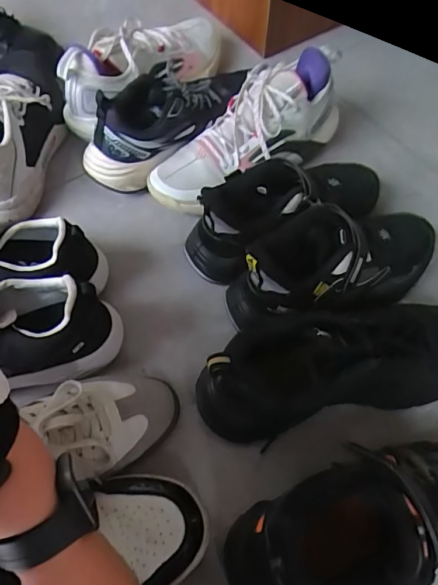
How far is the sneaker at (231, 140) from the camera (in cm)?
60.4
